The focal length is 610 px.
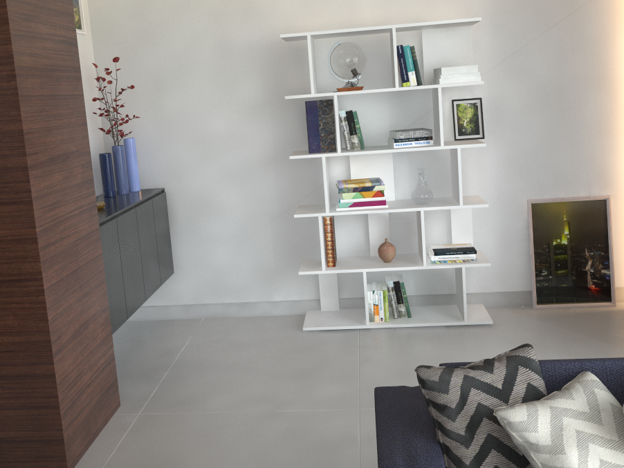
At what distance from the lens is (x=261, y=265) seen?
4126 mm

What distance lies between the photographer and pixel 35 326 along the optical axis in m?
2.45

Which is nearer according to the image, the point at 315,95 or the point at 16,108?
the point at 16,108

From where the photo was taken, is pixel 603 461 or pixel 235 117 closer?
pixel 603 461

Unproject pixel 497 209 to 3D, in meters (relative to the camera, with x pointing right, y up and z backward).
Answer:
(1.18, 0.16, -3.92)

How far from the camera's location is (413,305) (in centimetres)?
410

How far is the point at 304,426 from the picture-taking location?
9.28ft

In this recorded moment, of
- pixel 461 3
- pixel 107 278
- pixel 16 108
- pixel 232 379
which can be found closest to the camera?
pixel 16 108

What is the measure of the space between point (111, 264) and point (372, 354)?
150 centimetres

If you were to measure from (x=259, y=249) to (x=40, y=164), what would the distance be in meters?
1.90

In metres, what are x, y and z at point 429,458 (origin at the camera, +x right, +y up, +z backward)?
(0.31, -0.58, -1.66)

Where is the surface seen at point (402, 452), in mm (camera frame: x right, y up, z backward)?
(241, -577, -1701)

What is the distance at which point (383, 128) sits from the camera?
12.6 ft

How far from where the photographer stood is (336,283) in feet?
13.4

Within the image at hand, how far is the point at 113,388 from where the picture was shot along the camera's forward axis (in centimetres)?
305

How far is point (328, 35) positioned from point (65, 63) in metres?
1.59

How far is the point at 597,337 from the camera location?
11.5ft

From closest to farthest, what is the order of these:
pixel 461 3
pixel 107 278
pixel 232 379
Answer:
pixel 107 278 → pixel 232 379 → pixel 461 3

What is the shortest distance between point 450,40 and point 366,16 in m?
0.54

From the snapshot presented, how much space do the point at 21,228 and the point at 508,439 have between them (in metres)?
1.86

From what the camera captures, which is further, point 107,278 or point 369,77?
point 369,77

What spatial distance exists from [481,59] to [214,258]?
7.06 ft

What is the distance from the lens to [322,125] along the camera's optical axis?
3.64 m
